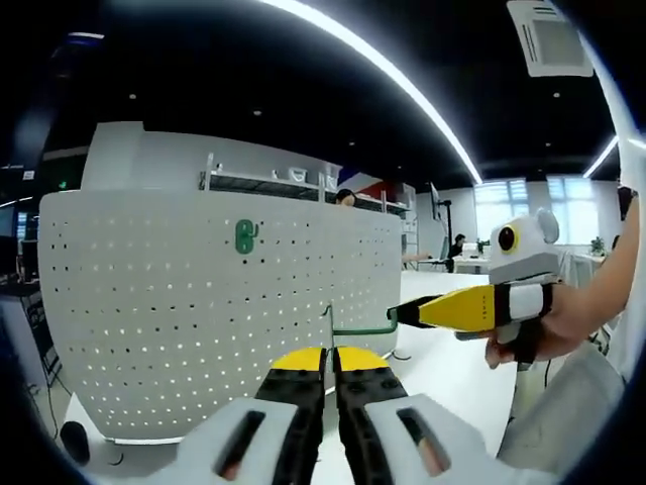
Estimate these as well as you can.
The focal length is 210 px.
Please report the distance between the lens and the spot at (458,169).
About 160 inches.

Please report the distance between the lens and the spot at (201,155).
About 90 inches.

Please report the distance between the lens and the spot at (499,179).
About 163 inches.

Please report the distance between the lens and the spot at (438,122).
About 86 inches.

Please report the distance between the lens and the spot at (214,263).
About 9 inches.

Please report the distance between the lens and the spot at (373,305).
About 18 inches.

